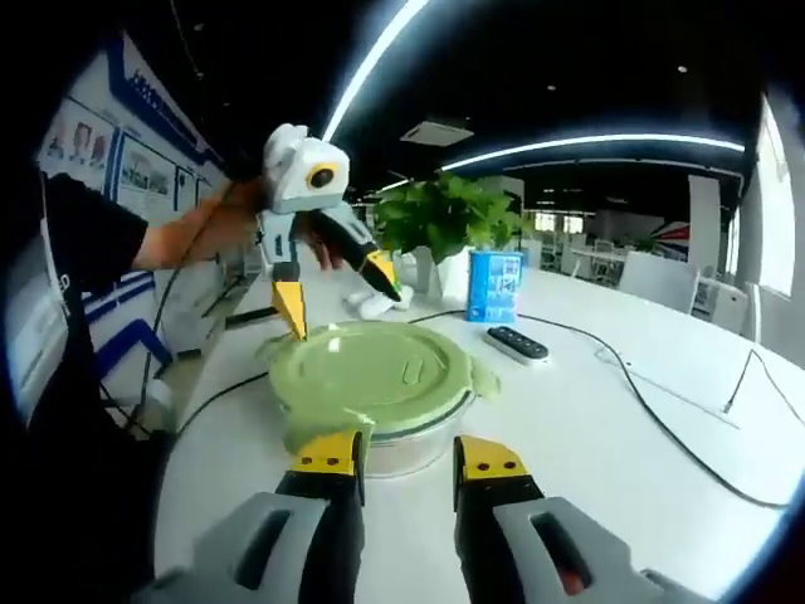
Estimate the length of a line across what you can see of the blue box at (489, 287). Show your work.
Actual size ~ 9.7 cm
Edge pixels: (468, 286), (519, 289)
Size in the image = sqrt((519 - 468)**2 + (289 - 286)**2) = 51 px
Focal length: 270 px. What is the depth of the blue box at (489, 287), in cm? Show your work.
Depth = focal length * actual size / size in the image = 270 * 9.7 / 51 = 51.4 cm
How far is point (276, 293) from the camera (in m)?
0.198
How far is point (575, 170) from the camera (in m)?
4.259
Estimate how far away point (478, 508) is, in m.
0.061
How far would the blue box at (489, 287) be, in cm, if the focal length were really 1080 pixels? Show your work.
Depth = focal length * actual size / size in the image = 1080 * 9.7 / 51 = 205.4 cm
